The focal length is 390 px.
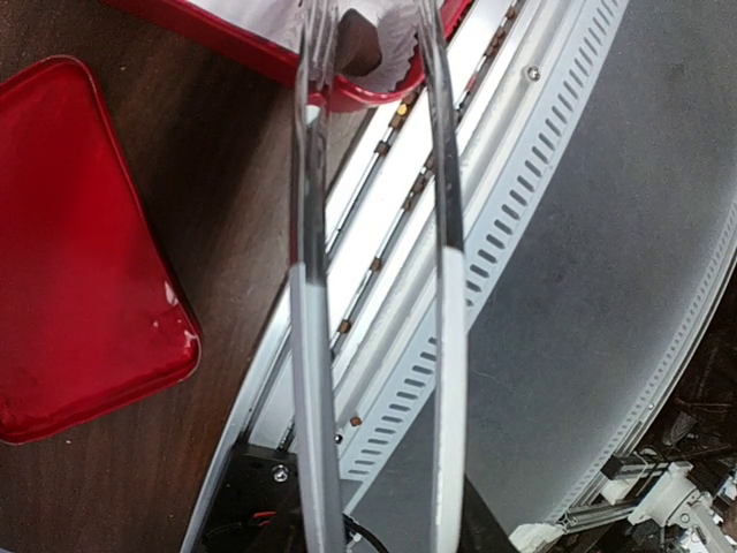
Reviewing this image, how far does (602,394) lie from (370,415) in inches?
10.73

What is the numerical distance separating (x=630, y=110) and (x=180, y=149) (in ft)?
1.046

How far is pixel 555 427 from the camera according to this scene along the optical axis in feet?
1.146

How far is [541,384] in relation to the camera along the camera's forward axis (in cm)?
31.3

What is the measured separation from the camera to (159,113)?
0.155m

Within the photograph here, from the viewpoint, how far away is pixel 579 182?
0.250 m

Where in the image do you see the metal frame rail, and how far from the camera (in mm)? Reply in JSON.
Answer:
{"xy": [484, 230], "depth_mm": 236}

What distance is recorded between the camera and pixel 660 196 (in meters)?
0.291

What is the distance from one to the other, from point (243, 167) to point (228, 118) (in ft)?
0.087

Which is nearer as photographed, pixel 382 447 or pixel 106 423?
pixel 106 423

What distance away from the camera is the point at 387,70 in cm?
15.8

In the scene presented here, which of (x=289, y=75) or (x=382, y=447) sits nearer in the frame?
(x=289, y=75)

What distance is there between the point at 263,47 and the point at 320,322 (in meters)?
0.114

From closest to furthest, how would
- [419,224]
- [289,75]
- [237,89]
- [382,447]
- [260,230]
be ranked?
[289,75] → [237,89] → [260,230] → [419,224] → [382,447]

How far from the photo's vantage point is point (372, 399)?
255mm

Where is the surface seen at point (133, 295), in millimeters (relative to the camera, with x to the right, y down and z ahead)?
(-132, 4, 180)

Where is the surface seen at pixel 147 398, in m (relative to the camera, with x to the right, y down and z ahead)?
(-0.142, 0.068, 0.203)

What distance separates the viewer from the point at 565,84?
218 mm
